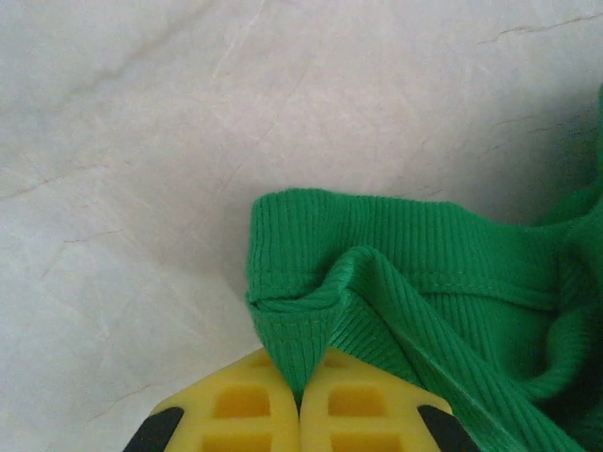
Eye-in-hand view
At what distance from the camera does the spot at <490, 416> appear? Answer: 0.075 m.
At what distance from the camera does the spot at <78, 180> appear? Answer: 0.085 m.
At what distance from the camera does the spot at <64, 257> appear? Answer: 0.086 m.
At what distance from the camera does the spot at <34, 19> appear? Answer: 0.079 m.
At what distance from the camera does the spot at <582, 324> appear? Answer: 0.096 m.
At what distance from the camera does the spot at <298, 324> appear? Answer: 0.072 m.
